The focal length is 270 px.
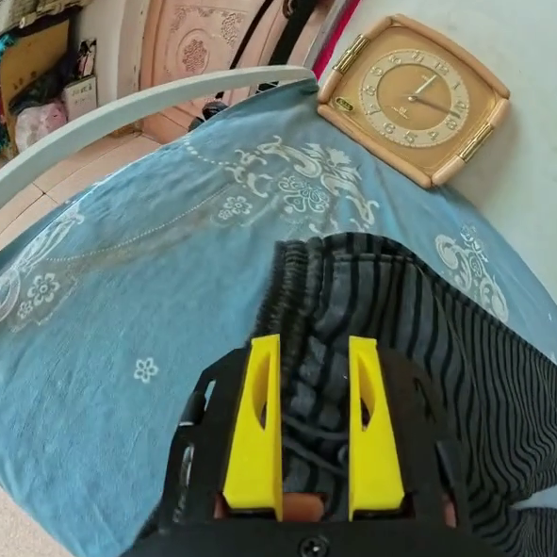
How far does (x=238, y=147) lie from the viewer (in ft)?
1.416

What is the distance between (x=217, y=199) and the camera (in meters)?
0.351

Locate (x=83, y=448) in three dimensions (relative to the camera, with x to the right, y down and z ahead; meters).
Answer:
(-0.172, 0.125, 0.159)

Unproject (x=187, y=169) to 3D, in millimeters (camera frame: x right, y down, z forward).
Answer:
(-132, -162, 371)

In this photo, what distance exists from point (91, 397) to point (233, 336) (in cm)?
14.4

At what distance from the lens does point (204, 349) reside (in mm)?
238

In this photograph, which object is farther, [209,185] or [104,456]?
[209,185]

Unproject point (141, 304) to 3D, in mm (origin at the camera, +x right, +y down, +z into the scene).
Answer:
(-135, 20, 246)

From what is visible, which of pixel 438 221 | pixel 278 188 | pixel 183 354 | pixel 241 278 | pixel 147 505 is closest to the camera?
pixel 147 505

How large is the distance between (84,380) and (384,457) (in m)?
0.247

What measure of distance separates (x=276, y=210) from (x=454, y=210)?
482 mm

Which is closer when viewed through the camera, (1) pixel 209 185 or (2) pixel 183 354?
(2) pixel 183 354

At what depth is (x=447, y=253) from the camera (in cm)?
46.4

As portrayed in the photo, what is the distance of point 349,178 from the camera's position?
479 millimetres

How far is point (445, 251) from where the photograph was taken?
46.4 cm

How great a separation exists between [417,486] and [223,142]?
49.2 centimetres

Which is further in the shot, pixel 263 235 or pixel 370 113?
pixel 370 113

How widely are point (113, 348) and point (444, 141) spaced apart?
0.729 metres

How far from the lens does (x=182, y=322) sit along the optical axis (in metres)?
0.247

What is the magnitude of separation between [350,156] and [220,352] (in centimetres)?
48.2

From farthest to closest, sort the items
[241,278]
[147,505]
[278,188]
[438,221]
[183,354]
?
1. [438,221]
2. [278,188]
3. [241,278]
4. [183,354]
5. [147,505]

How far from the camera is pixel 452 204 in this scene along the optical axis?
585 mm

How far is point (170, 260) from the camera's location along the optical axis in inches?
11.12
